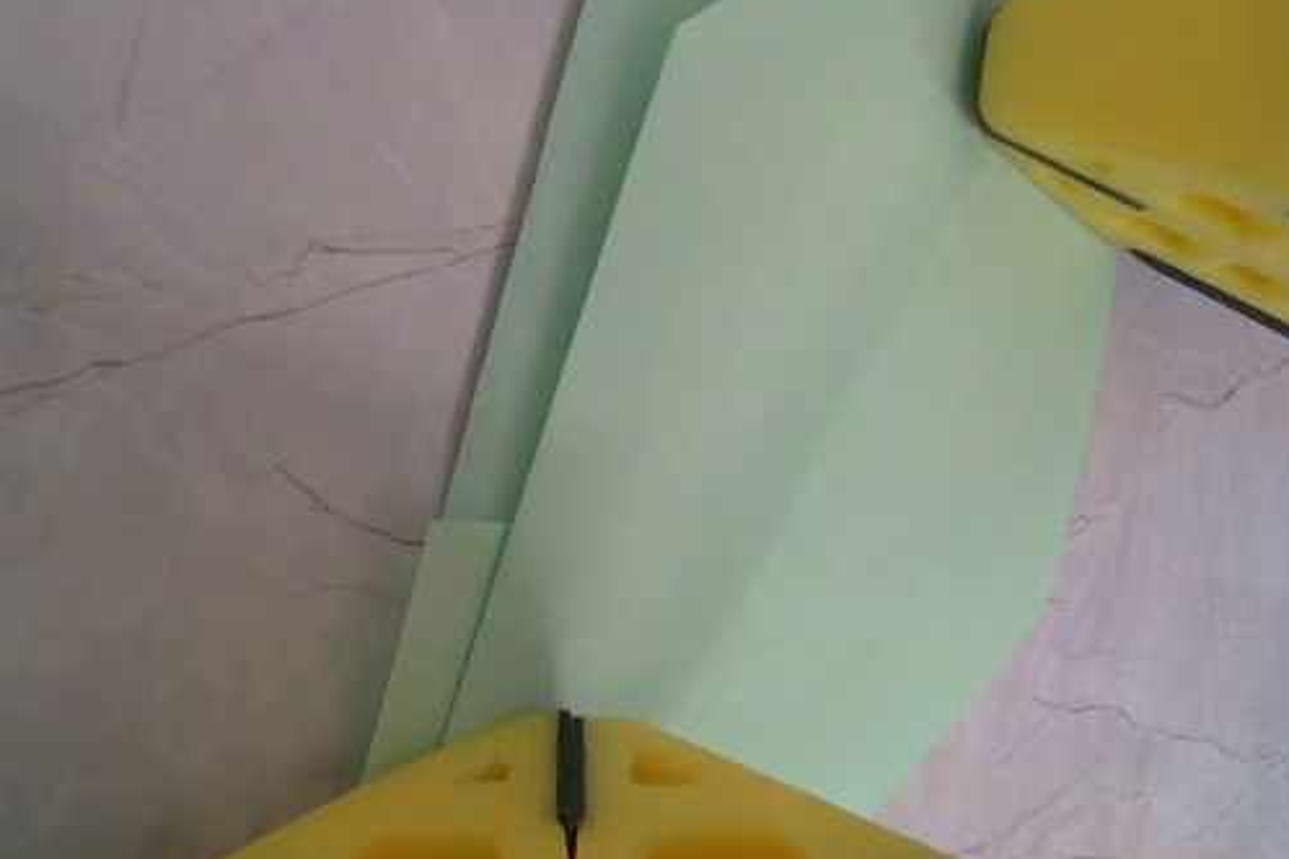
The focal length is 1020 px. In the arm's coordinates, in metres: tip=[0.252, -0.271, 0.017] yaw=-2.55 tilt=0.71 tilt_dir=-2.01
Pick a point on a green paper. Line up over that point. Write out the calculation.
Green paper: at (788, 534)
Spot straight below the gripper: (548, 764)
Gap right in the picture ≈ 0.031 m
Gap up in the picture ≈ 0.018 m
Picture right, in the arm's axes = (cos(yaw), sin(yaw)) = (cos(-2.55), sin(-2.55)) = (-0.830, -0.558)
Picture up, in the arm's axes = (-sin(yaw), cos(yaw)) = (0.558, -0.830)
Move = gap right × picture right + gap up × picture up = 0.031 × (-0.830, -0.558) + 0.018 × (0.558, -0.830) = (-0.016, -0.032) m
Goal = tip + move = (0.252, -0.271) + (-0.016, -0.032) = (0.236, -0.303) m
Distance to move = √((-0.016)² + (-0.032)²) = 0.036 m
Lined up to begin with (within 0.02 m)? 0.036 ≥ 0.02, so no
